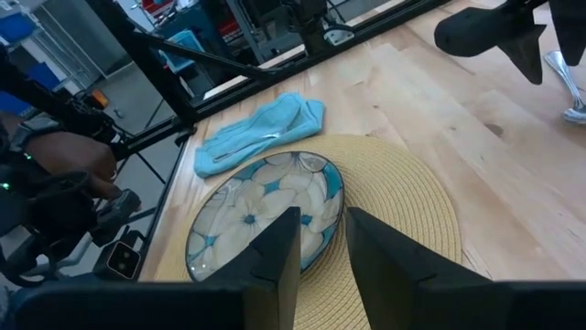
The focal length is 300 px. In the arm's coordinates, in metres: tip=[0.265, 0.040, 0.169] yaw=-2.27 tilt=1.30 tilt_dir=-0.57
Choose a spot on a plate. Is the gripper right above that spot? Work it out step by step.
Plate: at (294, 179)
Spot straight below the gripper: below the picture
Gap right in the picture ≈ -0.087 m
Gap up in the picture ≈ 0.238 m
Picture right, in the arm's axes = (cos(yaw), sin(yaw)) = (cos(-2.27), sin(-2.27)) = (-0.644, -0.765)
Picture up, in the arm's axes = (-sin(yaw), cos(yaw)) = (0.765, -0.644)
Move = gap right × picture right + gap up × picture up = -0.087 × (-0.644, -0.765) + 0.238 × (0.765, -0.644) = (0.238, -0.087) m
Target = tip + move = (0.265, 0.040) + (0.238, -0.087) = (0.503, -0.047) m
Length of the move = √(0.238² + (-0.087)²) = 0.253 m
Lined up (within 0.02 m)? 0.253 ≥ 0.02, so no
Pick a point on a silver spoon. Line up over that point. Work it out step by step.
Silver spoon: at (554, 62)
Spot straight below the gripper: below the picture
Gap right in the picture ≈ 0.267 m
Gap up in the picture ≈ 0.298 m
Picture right, in the arm's axes = (cos(yaw), sin(yaw)) = (cos(-2.27), sin(-2.27)) = (-0.644, -0.765)
Picture up, in the arm's axes = (-sin(yaw), cos(yaw)) = (0.765, -0.644)
Move = gap right × picture right + gap up × picture up = 0.267 × (-0.644, -0.765) + 0.298 × (0.765, -0.644) = (0.056, -0.396) m
Target = tip + move = (0.265, 0.040) + (0.056, -0.396) = (0.321, -0.356) m
Length of the move = √(0.056² + (-0.396)²) = 0.400 m
Already lined up (within 0.02 m)? 0.400 ≥ 0.02, so no
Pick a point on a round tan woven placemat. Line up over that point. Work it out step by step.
Round tan woven placemat: at (391, 184)
Spot straight below the gripper: below the picture
Gap right in the picture ≈ 0.030 m
Gap up in the picture ≈ 0.182 m
Picture right, in the arm's axes = (cos(yaw), sin(yaw)) = (cos(-2.27), sin(-2.27)) = (-0.644, -0.765)
Picture up, in the arm's axes = (-sin(yaw), cos(yaw)) = (0.765, -0.644)
Move = gap right × picture right + gap up × picture up = 0.030 × (-0.644, -0.765) + 0.182 × (0.765, -0.644) = (0.120, -0.140) m
Target = tip + move = (0.265, 0.040) + (0.120, -0.140) = (0.385, -0.100) m
Length of the move = √(0.120² + (-0.140)²) = 0.184 m
Already lined up (within 0.02 m)? 0.184 ≥ 0.02, so no
